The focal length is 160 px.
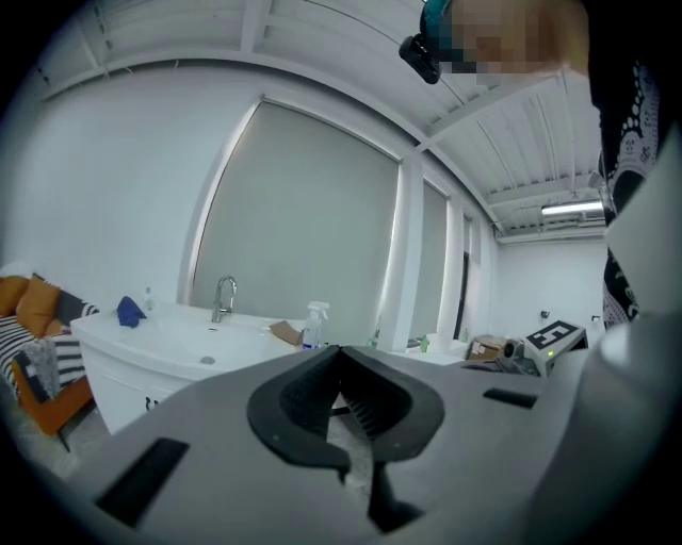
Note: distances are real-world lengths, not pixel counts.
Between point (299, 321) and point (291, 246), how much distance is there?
0.534 metres

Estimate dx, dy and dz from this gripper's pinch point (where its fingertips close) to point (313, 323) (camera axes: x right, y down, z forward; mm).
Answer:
(-99, 143, 455)

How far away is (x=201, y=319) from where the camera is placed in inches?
26.33

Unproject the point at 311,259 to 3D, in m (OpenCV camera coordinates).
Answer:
(-0.204, -0.078, 1.201)

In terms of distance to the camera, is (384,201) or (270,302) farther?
(384,201)

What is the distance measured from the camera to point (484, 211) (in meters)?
2.451

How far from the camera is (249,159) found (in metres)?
0.976

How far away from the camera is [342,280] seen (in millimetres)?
1321

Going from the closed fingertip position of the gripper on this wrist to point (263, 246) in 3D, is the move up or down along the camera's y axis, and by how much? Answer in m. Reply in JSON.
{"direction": "up", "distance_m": 0.212}

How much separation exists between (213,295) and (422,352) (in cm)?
192.5

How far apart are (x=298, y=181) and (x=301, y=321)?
1.038 m

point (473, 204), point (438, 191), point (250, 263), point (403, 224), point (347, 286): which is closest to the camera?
point (250, 263)

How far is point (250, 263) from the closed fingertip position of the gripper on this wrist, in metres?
1.080

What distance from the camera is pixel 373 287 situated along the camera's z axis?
146.9 cm

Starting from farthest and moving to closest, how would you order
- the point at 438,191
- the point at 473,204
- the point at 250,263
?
the point at 473,204 → the point at 438,191 → the point at 250,263

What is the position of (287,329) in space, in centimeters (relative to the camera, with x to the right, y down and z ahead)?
(-28.4, 33.2, 83.2)

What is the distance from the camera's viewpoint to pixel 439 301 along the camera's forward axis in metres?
1.949

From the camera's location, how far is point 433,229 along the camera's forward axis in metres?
1.900

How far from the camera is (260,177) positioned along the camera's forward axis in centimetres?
101.8

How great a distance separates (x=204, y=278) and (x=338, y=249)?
1.000 metres

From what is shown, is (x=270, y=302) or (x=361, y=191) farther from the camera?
(x=361, y=191)

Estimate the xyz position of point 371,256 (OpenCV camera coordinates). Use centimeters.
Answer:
(30.1, -12.4, 145.6)

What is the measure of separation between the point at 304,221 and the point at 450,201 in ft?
7.576

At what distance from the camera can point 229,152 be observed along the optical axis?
0.892 meters

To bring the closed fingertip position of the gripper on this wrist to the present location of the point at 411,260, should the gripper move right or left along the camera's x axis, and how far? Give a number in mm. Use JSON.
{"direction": "right", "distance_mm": 688}

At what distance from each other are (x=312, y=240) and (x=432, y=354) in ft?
5.056

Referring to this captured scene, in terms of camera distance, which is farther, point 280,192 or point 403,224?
point 403,224
